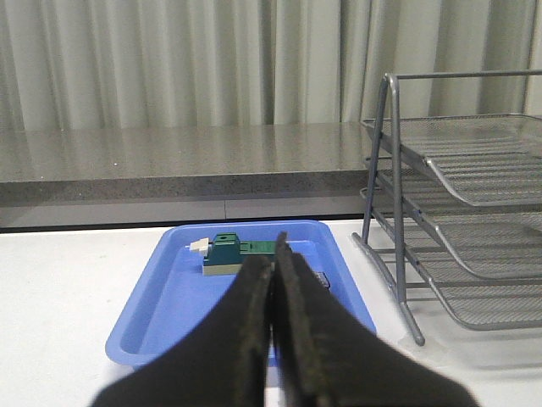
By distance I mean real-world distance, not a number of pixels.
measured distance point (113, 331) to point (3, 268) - 0.317 m
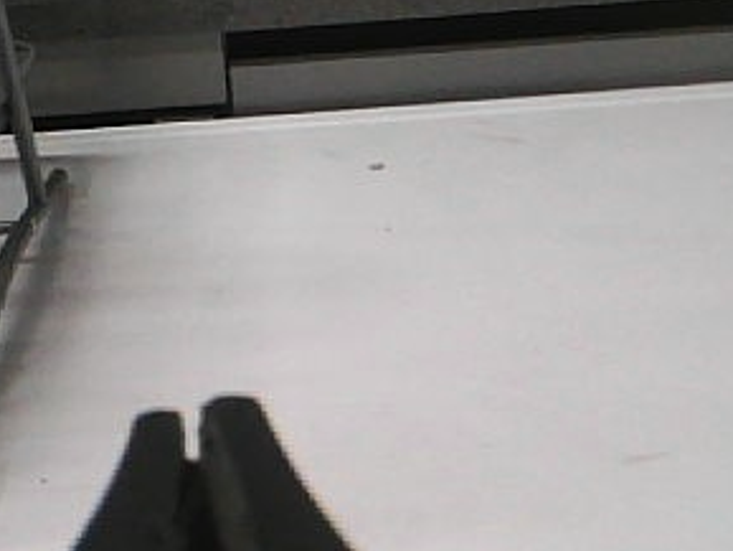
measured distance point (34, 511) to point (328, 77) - 0.382 m
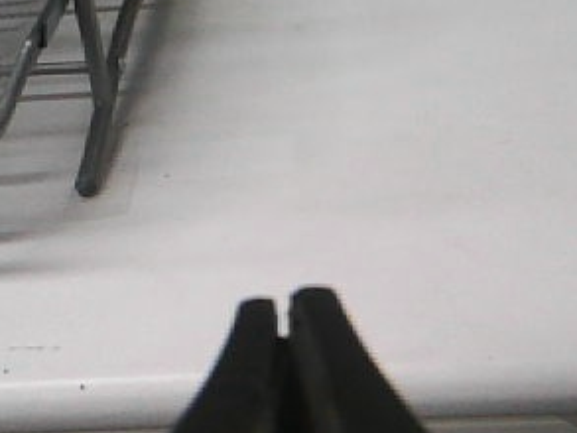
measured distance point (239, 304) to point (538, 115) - 0.181 m
